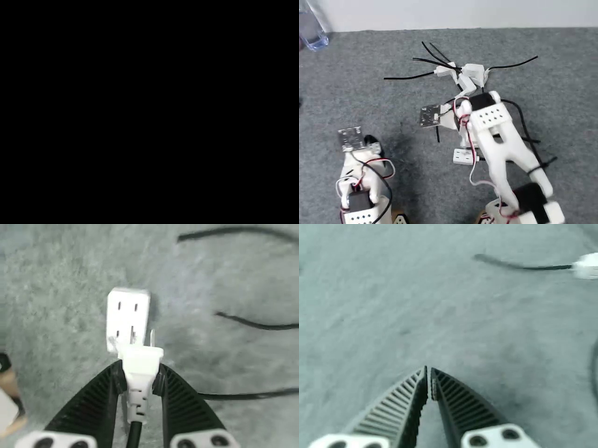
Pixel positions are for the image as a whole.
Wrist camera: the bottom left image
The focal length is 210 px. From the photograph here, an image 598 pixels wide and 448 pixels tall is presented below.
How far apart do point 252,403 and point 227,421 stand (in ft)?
0.111

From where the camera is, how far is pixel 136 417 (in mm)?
117

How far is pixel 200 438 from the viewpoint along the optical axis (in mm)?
76

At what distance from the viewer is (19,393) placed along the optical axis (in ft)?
0.701

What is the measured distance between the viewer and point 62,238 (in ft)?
0.510

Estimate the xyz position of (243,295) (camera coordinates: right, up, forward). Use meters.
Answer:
(0.078, 0.030, 0.173)

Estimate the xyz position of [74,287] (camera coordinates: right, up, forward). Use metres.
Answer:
(-0.059, 0.037, 0.171)

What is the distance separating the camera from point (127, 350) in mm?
124

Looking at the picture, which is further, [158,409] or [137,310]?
[158,409]

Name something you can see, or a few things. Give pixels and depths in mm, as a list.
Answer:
- grey tabletop [56,280]: 169 mm

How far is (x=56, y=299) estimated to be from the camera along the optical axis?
0.175 m

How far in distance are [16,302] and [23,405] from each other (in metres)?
0.111

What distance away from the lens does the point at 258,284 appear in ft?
0.556

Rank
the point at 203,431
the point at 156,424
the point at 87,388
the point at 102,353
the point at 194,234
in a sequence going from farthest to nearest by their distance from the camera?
the point at 156,424 → the point at 102,353 → the point at 194,234 → the point at 87,388 → the point at 203,431

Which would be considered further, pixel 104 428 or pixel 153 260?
pixel 153 260

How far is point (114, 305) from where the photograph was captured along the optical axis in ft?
0.514

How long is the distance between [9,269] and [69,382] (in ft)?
0.366

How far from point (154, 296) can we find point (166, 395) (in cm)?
9.2
